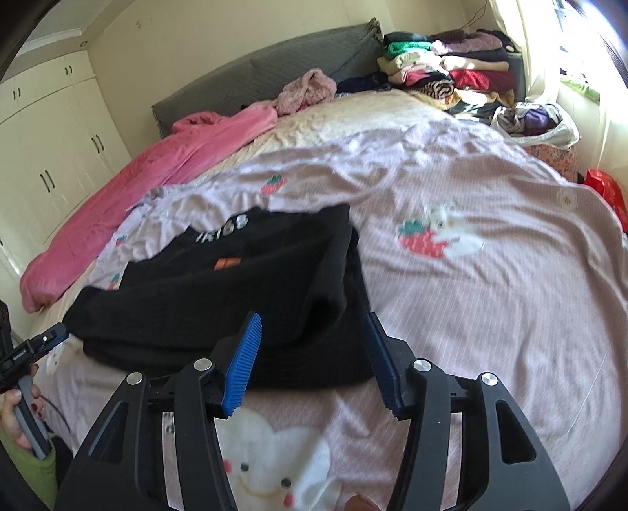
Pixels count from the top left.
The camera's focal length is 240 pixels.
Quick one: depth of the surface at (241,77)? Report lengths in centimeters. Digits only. 152.3
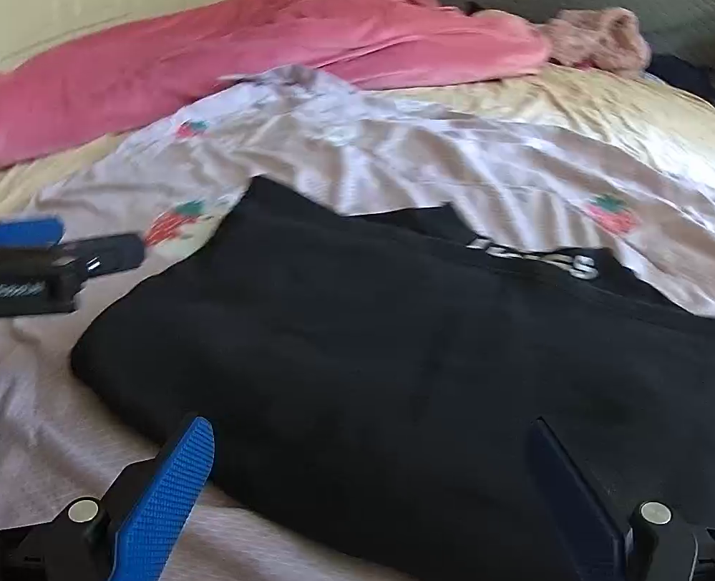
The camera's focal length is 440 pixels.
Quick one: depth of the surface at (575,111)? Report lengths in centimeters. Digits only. 72.0
